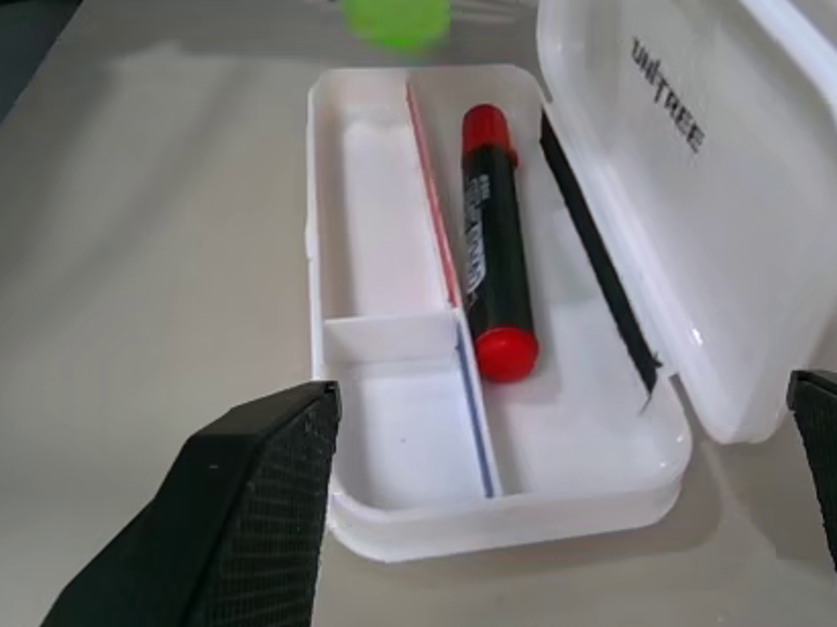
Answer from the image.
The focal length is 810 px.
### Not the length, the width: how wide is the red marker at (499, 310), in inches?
0.6 in.

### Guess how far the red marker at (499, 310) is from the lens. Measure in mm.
208 mm.

